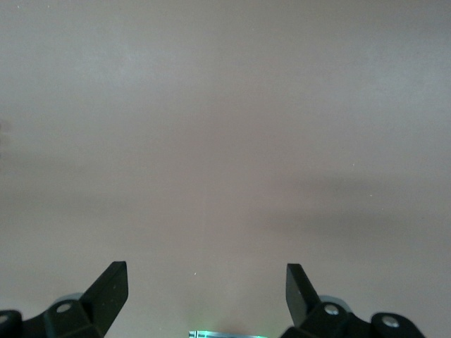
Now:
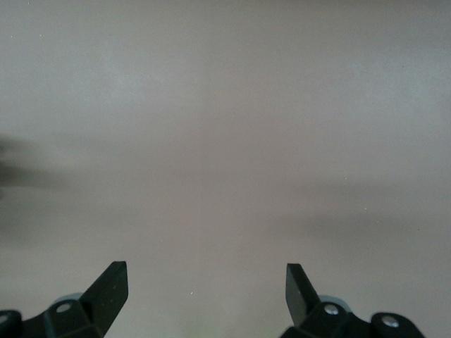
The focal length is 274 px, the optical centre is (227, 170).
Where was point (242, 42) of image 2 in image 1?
[255, 21]
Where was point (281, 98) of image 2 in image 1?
[293, 81]
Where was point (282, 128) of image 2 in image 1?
[293, 111]
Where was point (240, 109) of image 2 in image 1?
[251, 91]
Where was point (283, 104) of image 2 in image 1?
[295, 87]
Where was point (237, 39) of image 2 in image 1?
[251, 18]
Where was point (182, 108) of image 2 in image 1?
[192, 88]
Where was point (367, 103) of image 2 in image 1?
[379, 89]
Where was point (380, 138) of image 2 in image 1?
[390, 125]
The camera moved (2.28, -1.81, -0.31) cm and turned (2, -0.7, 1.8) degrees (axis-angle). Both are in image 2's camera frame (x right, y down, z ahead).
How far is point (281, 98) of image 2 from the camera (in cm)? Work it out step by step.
Match in image 1: (293, 81)
Lens distortion: small
Without the rotation = (293, 81) rotated by (-2, 0.7, -1.8) degrees = (293, 89)
Shift in x = 293 - 281 = 12 px
Pixels from centre = 293 - 227 = 66 px
Depth = (focal length * move right - pixels from centre * move ahead) / shift = (274 * 2.28 - 66 * (-0.31)) / 12 = (624.72 - (-20.46)) / 12 = 645.18 / 12 = 53.8 cm
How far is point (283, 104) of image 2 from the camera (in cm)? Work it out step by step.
Match in image 1: (295, 87)
Lens distortion: small
Without the rotation = (295, 87) rotated by (-2, 0.7, -1.8) degrees = (295, 95)
Shift in x = 295 - 283 = 12 px
Pixels from centre = 295 - 227 = 68 px
Depth = (focal length * move right - pixels from centre * move ahead) / shift = (274 * 2.28 - 68 * (-0.31)) / 12 = (624.72 - (-21.08)) / 12 = 645.8 / 12 = 53.8 cm
